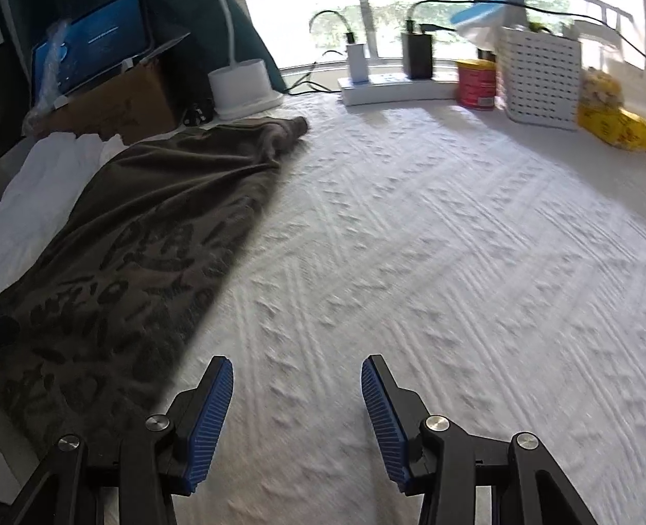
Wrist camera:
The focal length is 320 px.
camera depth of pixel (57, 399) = 4.7 inches
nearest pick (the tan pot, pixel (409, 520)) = no tan pot in this image
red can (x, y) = (477, 83)
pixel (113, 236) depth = 8.4 inches
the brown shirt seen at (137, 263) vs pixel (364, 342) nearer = pixel (364, 342)
